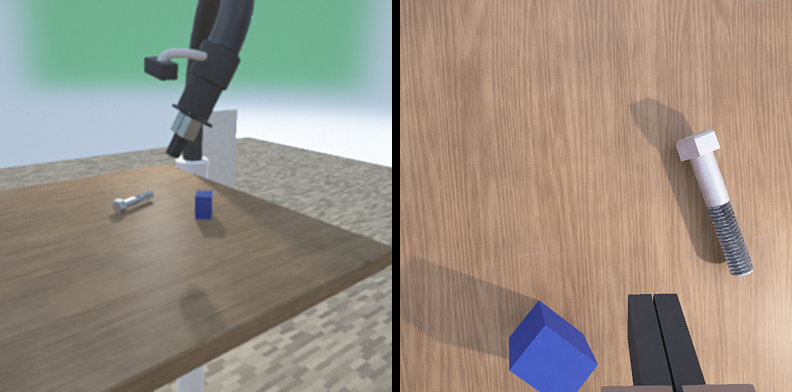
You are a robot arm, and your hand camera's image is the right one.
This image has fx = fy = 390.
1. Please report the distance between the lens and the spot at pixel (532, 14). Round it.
Maybe 24 cm.
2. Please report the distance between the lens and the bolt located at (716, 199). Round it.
Maybe 25 cm.
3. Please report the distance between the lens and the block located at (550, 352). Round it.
Maybe 21 cm.
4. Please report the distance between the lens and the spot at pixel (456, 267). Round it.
Maybe 24 cm.
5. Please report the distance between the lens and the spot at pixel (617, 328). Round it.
Maybe 26 cm.
